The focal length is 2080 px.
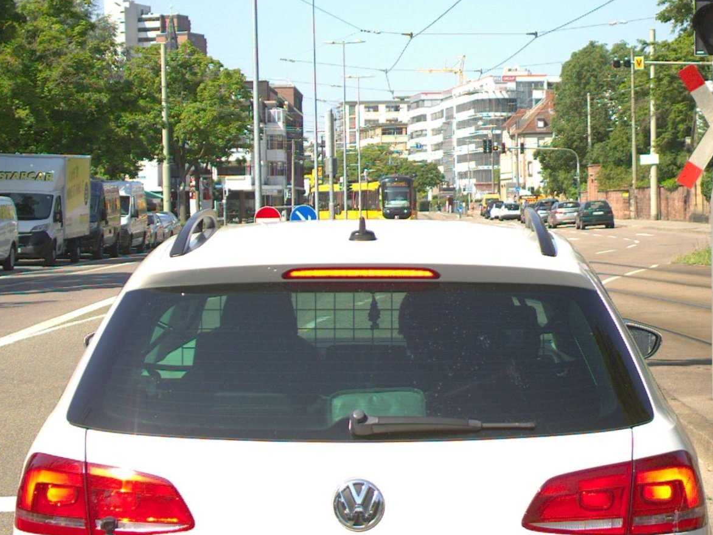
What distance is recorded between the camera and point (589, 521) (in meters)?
4.47

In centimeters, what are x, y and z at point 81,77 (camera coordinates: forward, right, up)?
(6371, -839, 575)

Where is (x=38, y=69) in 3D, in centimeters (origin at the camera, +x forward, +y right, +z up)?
(6357, -968, 598)

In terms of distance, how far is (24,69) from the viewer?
6358 centimetres

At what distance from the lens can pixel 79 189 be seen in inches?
2347

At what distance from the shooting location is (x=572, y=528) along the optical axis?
175 inches

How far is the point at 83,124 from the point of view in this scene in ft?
242

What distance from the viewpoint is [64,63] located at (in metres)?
66.2

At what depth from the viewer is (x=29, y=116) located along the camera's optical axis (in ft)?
214

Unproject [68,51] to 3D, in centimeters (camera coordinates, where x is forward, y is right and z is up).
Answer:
(6421, -884, 660)

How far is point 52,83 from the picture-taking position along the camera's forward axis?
65173mm

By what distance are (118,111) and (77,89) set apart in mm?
10722

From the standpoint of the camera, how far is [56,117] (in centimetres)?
6481
